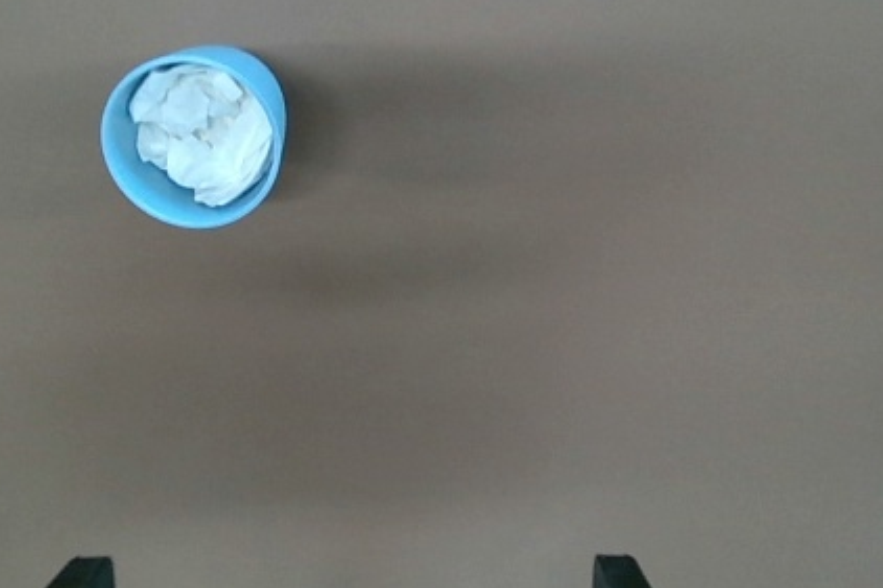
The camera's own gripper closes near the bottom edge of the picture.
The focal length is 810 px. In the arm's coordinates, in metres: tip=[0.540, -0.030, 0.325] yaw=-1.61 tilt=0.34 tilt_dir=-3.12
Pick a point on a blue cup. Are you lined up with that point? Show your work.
Blue cup: at (172, 204)
Where the gripper would land: (376, 138)
Error right in the picture ≈ -0.097 m
Error up in the picture ≈ -0.005 m
Picture right, in the arm's axes = (cos(yaw), sin(yaw)) = (cos(-1.61), sin(-1.61)) = (-0.039, -0.999)
Picture up, in the arm's axes = (-sin(yaw), cos(yaw)) = (0.999, -0.039)
Move = error right × picture right + error up × picture up = -0.097 × (-0.039, -0.999) + (-0.005) × (0.999, -0.039) = (-0.001, 0.097) m
Target = tip + move = (0.540, -0.030) + (-0.001, 0.097) = (0.539, 0.067) m
Length of the move = √((-0.001)² + 0.097²) = 0.097 m
Lined up (within 0.02 m)? 0.097 ≥ 0.02, so no
